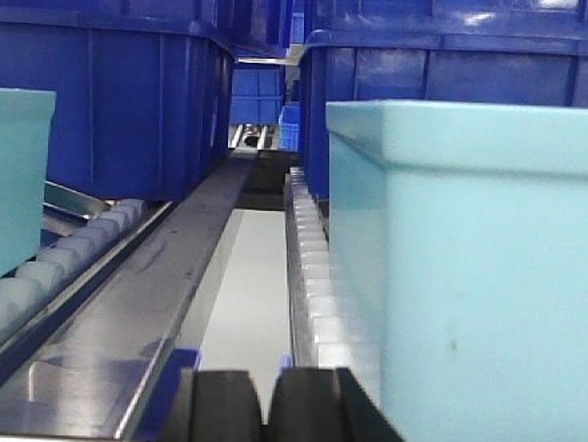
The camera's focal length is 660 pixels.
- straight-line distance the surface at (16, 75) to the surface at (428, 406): 49 cm
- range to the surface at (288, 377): 11 cm
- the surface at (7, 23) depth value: 58 cm
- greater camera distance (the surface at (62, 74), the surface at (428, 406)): the surface at (62, 74)
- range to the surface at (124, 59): 59 cm
